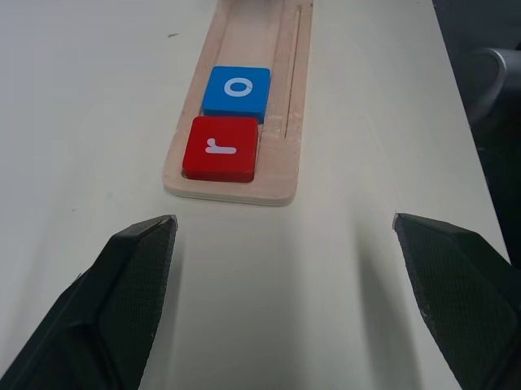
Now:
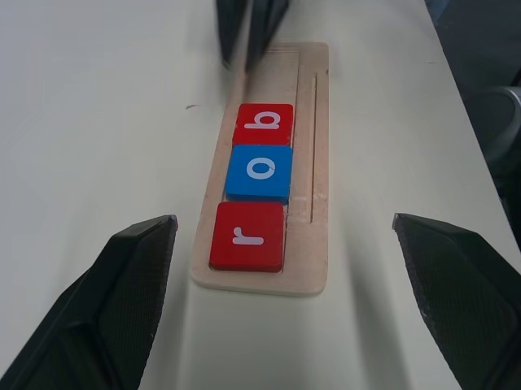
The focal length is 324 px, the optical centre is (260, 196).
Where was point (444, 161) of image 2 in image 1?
[420, 92]
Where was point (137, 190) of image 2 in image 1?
[114, 109]
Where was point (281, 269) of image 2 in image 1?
[252, 179]
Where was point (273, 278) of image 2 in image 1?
[244, 186]
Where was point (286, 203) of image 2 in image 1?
[261, 121]
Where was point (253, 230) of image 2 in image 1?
[227, 141]
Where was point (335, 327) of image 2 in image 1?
[302, 232]
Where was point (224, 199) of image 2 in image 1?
[200, 114]
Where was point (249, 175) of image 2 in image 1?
[226, 92]
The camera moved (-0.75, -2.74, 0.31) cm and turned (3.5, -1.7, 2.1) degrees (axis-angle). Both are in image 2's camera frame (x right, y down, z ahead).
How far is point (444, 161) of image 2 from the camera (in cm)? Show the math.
Match in image 1: (420, 92)
Lens distortion: small
Without the rotation = (420, 92) rotated by (-3.5, 1.7, -2.1) degrees = (426, 106)
Disparity in y = 106 − 161 = -55 px
Pixels from centre = 106 − 196 = -90 px
Depth = (focal length × move down − pixels from centre × move ahead) / disparity = (324 × (-2.74) − (-90) × 0.31) / (-55) = (-887.76 − (-27.9)) / (-55) = -859.86 / (-55) = 15.6 cm
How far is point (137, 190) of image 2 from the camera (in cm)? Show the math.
Match in image 1: (114, 109)
Lens distortion: small
Without the rotation = (114, 109) rotated by (-3.5, 1.7, -2.1) degrees = (125, 136)
Disparity in y = 136 − 190 = -54 px
Pixels from centre = 136 − 196 = -60 px
Depth = (focal length × move down − pixels from centre × move ahead) / disparity = (324 × (-2.74) − (-60) × 0.31) / (-54) = (-887.76 − (-18.6)) / (-54) = -869.16 / (-54) = 16.1 cm
